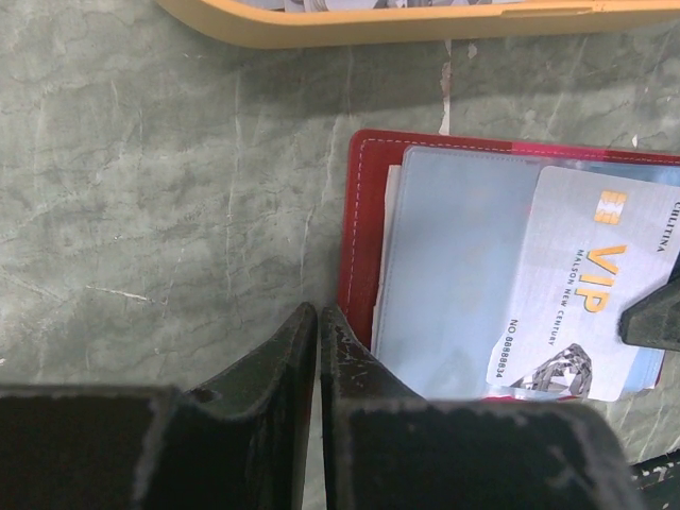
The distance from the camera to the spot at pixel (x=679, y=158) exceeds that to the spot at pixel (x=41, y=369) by 0.056 m.
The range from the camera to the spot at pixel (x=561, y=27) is 0.130 m.
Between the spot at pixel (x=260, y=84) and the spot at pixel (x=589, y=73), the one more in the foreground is the spot at pixel (x=260, y=84).
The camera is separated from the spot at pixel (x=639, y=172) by 0.171 m.
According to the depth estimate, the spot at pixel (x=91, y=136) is 0.119 m from the camera.
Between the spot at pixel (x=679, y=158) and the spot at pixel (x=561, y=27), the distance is 0.097 m.
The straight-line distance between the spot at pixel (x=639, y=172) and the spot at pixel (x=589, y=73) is 0.042 m.
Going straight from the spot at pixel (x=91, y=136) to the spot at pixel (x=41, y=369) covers 0.068 m.
